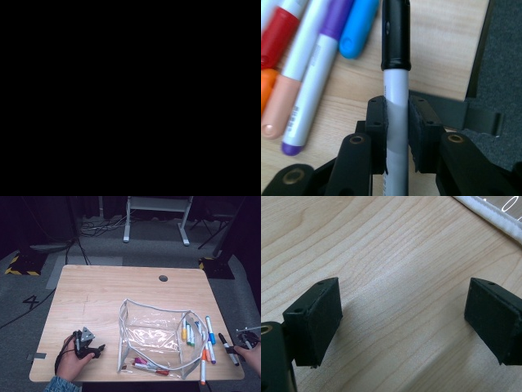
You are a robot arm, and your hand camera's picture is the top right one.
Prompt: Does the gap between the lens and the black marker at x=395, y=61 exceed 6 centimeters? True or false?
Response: True.

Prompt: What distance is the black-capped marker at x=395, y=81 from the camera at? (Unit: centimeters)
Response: It's about 9.1 centimeters away.

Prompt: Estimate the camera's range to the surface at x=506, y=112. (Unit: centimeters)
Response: 78.2 centimeters, roughly.

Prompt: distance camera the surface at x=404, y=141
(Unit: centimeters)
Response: It's roughly 9.1 centimeters from the lens.

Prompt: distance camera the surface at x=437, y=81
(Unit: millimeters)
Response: It's about 133 millimeters away.

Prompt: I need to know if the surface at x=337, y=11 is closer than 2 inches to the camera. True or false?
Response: False.

